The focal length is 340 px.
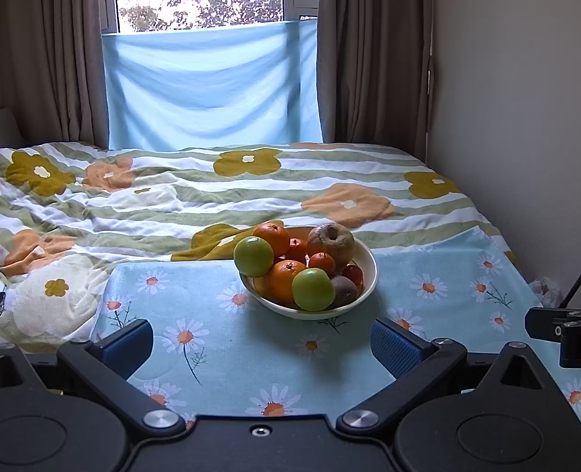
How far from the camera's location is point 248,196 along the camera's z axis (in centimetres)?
110.1

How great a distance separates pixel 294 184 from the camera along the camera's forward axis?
1.165 metres

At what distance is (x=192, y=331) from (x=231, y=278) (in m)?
0.114

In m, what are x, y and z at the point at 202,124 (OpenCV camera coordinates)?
(-0.447, -0.583, 1.645)

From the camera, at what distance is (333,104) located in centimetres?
155.8

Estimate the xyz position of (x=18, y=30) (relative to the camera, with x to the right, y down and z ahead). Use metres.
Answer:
(-1.266, -1.016, 0.992)

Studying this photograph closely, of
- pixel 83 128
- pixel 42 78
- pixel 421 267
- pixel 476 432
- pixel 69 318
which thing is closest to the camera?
pixel 476 432

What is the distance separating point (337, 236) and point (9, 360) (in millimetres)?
450

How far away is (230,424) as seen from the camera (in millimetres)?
60

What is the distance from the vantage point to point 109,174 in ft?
4.031

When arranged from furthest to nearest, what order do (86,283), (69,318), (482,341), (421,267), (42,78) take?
(42,78)
(86,283)
(69,318)
(421,267)
(482,341)

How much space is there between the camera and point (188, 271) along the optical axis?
0.513m

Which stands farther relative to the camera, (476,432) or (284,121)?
(284,121)

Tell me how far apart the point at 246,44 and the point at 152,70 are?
0.494 metres

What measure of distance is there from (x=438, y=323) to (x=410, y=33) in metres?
1.456

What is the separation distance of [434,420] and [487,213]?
1.350m

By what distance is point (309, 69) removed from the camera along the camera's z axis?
1559 mm

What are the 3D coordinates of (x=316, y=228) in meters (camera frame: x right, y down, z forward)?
(0.038, -0.011, 0.494)

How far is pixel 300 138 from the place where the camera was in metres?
1.775

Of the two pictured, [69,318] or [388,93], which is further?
[388,93]

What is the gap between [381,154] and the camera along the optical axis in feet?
4.736

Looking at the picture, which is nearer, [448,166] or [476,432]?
[476,432]

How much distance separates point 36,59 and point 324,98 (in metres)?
1.456
